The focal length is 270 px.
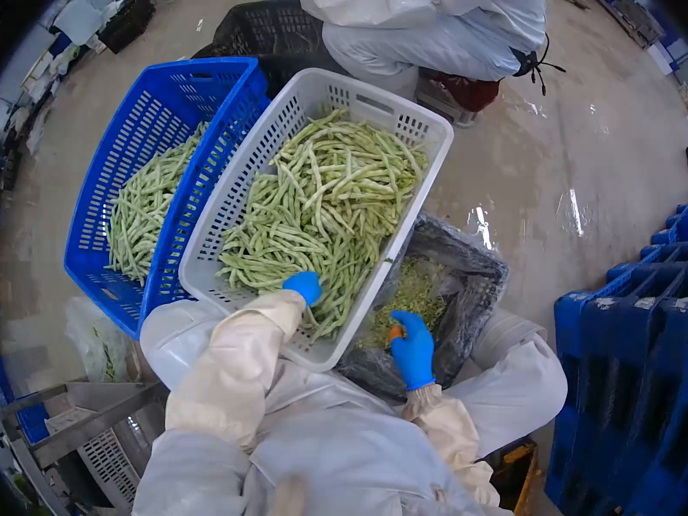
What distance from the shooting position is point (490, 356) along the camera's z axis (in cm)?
44.8

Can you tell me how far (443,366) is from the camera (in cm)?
56.0

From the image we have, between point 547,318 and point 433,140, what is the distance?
0.66 metres

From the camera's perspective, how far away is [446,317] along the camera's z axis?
661 mm

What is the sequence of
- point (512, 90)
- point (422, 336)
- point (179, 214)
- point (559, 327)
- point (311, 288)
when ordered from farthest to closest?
point (512, 90) → point (559, 327) → point (311, 288) → point (179, 214) → point (422, 336)

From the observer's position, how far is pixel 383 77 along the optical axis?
0.53 m

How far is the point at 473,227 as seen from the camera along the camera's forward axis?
723 millimetres

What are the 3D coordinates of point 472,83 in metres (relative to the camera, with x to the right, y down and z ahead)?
(0.343, -0.487, 0.548)

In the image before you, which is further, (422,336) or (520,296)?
(520,296)

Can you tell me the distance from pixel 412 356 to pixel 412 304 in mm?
322

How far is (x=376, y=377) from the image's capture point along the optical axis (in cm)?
56.1

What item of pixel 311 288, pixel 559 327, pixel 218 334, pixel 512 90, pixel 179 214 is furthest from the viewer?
pixel 512 90

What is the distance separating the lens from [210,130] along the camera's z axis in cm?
41.0

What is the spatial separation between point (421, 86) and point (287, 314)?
772 mm

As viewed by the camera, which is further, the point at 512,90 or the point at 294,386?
the point at 512,90

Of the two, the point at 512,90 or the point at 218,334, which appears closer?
the point at 218,334

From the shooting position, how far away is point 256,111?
529 millimetres

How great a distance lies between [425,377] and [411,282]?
0.38m

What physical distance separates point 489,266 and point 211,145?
65.2 cm

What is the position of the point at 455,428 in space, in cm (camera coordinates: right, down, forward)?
(16.8, 25.7, 31.4)

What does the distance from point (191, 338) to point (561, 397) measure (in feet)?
2.00

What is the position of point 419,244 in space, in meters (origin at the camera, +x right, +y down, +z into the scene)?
(0.190, -0.036, 0.654)

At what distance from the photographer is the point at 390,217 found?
1.930 ft
